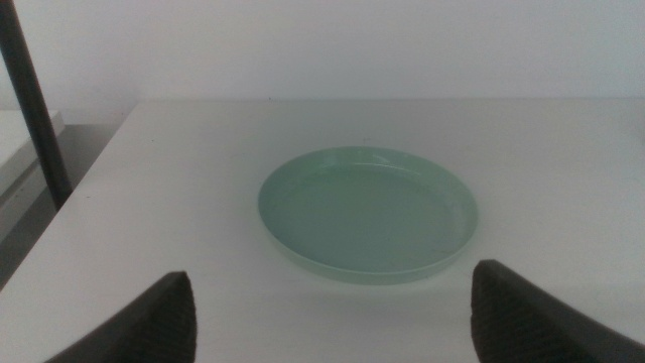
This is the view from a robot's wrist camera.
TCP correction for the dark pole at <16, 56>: 10 in left; 1 in up
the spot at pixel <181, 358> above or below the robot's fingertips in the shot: below
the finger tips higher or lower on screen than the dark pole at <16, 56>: lower
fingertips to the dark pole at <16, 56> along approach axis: 11 in
